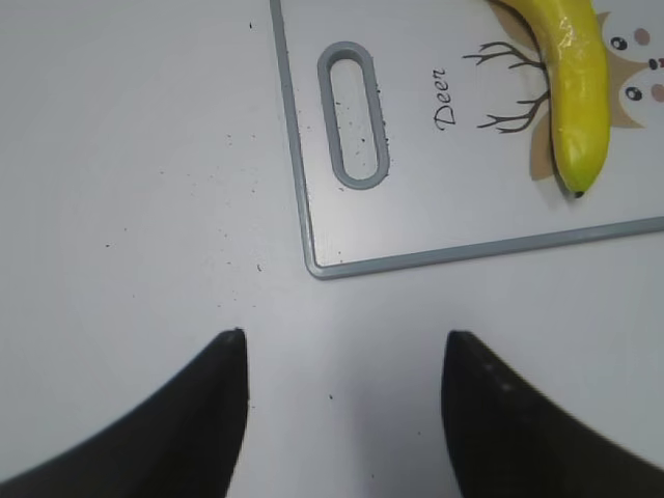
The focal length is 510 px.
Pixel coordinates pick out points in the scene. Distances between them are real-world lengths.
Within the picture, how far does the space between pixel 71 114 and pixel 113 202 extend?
0.258 ft

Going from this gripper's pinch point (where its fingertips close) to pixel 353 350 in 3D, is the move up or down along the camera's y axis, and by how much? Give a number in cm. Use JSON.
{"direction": "down", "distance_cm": 4.6}

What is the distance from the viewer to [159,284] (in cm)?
35.9

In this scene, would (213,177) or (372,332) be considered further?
(213,177)

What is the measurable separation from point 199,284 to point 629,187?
30.0cm

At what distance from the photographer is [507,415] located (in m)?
0.082

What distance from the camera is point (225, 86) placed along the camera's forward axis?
1.256 feet

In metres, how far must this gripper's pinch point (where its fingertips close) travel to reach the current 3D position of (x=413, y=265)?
0.233

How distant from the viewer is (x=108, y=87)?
38.9 cm

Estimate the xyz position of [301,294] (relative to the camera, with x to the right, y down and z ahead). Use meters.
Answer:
(-0.024, 0.042, 0.352)

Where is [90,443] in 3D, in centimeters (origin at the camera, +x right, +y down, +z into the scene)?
(-3.5, 3.0, 7.4)

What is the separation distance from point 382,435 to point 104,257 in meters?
0.228

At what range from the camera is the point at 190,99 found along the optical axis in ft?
1.256

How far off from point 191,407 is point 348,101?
31.8cm

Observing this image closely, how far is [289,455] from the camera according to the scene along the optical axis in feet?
1.093

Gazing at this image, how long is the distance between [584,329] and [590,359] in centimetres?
1.9

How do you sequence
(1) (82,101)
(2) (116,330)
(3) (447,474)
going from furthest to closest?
(1) (82,101) → (2) (116,330) → (3) (447,474)

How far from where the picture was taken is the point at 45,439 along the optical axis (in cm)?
34.5

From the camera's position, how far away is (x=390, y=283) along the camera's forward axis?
349 millimetres

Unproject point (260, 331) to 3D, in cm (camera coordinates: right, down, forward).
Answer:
(-5.1, 6.7, 34.9)

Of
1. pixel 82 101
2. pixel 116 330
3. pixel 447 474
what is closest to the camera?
pixel 447 474

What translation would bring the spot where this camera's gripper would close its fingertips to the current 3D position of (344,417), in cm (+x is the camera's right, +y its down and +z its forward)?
(0.4, 8.8, 21.5)

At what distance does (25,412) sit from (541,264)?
363 millimetres

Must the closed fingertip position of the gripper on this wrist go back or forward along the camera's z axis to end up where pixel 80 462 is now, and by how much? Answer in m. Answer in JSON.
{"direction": "back", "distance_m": 0.052}

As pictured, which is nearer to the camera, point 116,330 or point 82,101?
point 116,330

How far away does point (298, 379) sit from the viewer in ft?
1.121
